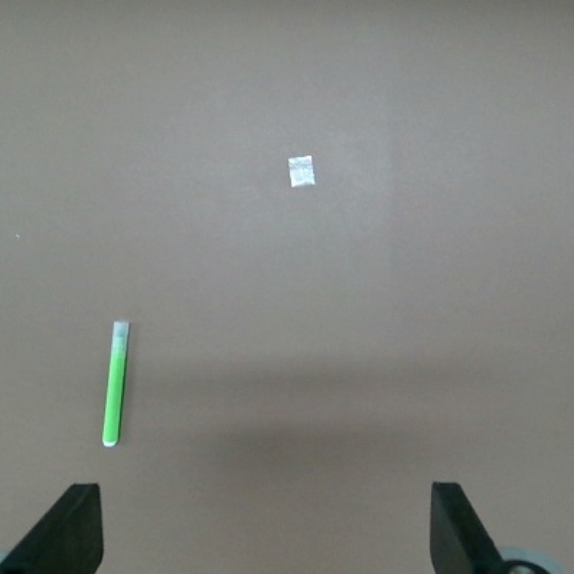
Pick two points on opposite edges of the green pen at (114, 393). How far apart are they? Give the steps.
Actual size ~ 13.3 cm
Endpoints: (109, 446), (121, 321)
Size in pixels = sqrt((121 - 109)**2 + (446 - 321)**2) = 126 px
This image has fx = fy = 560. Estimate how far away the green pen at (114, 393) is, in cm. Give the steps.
Depth = focal length * actual size / size in pixels = 560 * 13.3 / 126 = 59.1 cm
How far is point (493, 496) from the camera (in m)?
0.58
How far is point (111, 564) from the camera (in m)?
0.60
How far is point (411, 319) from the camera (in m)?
0.58
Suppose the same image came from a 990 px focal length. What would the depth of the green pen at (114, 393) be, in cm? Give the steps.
Depth = focal length * actual size / size in pixels = 990 * 13.3 / 126 = 104.5 cm
